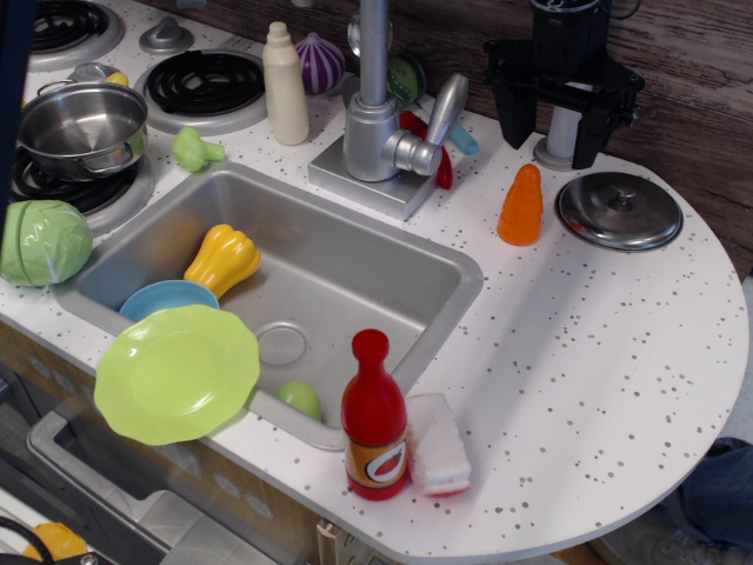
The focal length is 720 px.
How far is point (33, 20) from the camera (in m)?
0.144
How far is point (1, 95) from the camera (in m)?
0.145
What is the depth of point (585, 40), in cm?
41.2
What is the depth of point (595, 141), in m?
0.438
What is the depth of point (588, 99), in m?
0.434
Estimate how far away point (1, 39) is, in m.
0.140
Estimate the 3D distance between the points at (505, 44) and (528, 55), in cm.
2.0
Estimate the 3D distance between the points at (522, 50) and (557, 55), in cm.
3.4
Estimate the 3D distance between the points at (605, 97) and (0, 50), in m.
0.357
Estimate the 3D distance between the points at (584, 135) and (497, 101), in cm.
6.2
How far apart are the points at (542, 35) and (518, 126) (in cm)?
7.7
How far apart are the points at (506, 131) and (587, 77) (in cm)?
7.3
